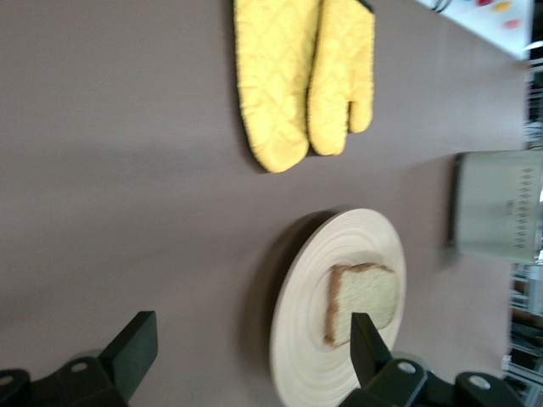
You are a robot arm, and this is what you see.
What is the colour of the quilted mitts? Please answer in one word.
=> Yellow
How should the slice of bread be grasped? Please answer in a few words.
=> Gently, to avoid crushing it.
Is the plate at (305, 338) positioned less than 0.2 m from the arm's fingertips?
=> no
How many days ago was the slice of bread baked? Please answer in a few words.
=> The photo cannot show that.
